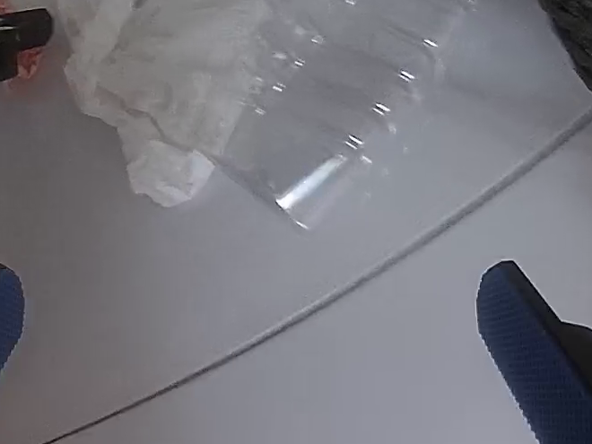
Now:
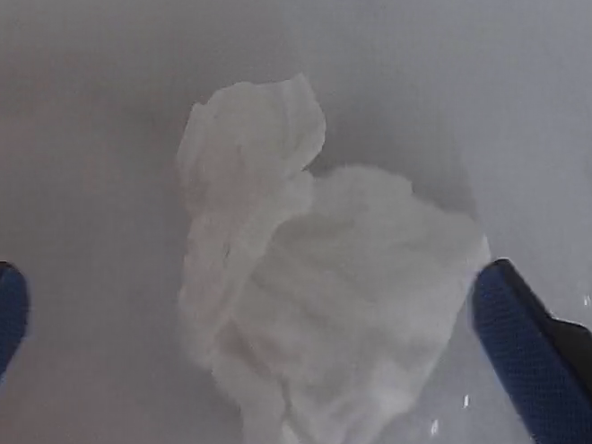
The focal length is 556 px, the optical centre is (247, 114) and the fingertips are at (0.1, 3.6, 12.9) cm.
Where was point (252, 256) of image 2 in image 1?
[108, 48]
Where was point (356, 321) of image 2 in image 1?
[171, 55]
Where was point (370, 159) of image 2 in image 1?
out of view
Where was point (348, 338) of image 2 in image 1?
[169, 65]
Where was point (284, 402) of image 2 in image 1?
[153, 127]
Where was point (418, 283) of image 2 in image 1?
[201, 22]
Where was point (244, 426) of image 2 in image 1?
[120, 135]
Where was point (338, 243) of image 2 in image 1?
[154, 21]
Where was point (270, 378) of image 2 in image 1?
[140, 116]
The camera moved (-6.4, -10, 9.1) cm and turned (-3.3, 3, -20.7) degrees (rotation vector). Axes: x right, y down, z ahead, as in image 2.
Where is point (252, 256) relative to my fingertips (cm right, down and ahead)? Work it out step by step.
Match in image 1: (108, 48)
Lens distortion: small
Without the rotation = (108, 48) rotated by (3.3, -3, 20.7) degrees = (115, -37)
Shift in y = -37 - 256 = -293 px
Pixels from centre = -37 - 114 = -151 px
Depth = (focal length * move down - pixels from centre * move ahead) / shift = (556 * (-10) - (-151) * 9.1) / (-293) = (-5560 - (-1374.1)) / (-293) = -4185.9 / (-293) = 14.3 cm
Right of the camera = (x - centre x) * depth / focal length = (252 - 247) * 14.3 / 556 = 0.1 cm
Down from the camera = (y - centre y) * depth / focal length = (256 - 114) * 14.3 / 556 = 3.7 cm
Offset = (right, down, depth) - fingertips = (0.1, 3.7, 14.3) - (0.1, 3.6, 12.9) = (0.0, 0.1, 1.4) cm
Is that point where the fingertips would close? maybe
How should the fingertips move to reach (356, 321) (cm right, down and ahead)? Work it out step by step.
Match in image 1: (171, 55)
Lens distortion: noticeable, but triangulation still works here
Without the rotation = (171, 55) rotated by (3.3, -3, 20.7) degrees = (173, -6)
Shift in y = -6 - 321 = -327 px
Pixels from centre = -6 - 114 = -120 px
Depth = (focal length * move down - pixels from centre * move ahead) / shift = (556 * (-10) - (-120) * 9.1) / (-327) = (-5560 - (-1092)) / (-327) = -4468 / (-327) = 13.7 cm
Right of the camera ≈ 2.9 cm
Down from the camera ≈ 5.4 cm
Offset = (right, down, depth) - fingertips = (2.9, 5.4, 13.7) - (0.1, 3.6, 12.9) = (2.8, 1.8, 0.8) cm
Is that point where the fingertips would close? no
